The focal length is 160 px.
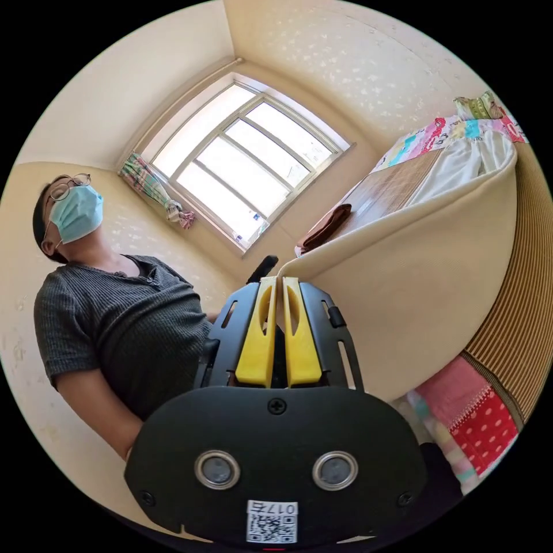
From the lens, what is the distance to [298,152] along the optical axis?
7.251 ft

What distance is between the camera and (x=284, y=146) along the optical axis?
217.8 cm

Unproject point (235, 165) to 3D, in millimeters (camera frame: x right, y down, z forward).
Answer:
(-697, -2041, 2327)

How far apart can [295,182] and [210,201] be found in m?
1.509

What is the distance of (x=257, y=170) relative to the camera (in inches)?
92.87

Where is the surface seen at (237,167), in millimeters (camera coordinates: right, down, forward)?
(-665, -2006, 2339)

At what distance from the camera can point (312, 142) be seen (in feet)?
6.923

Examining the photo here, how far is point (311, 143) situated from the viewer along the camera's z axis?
212.1 centimetres

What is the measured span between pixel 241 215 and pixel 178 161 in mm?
1724

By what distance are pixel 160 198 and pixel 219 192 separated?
1022mm

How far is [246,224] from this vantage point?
2.625 m

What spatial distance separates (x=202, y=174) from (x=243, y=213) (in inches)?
43.13

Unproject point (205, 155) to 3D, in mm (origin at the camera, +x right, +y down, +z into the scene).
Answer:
(-1263, -2319, 2227)

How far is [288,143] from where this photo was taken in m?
2.159

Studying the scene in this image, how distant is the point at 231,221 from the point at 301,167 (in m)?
1.531

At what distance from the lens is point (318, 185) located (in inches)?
84.16

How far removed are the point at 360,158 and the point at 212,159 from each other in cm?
252.2

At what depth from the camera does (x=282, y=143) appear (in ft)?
7.074
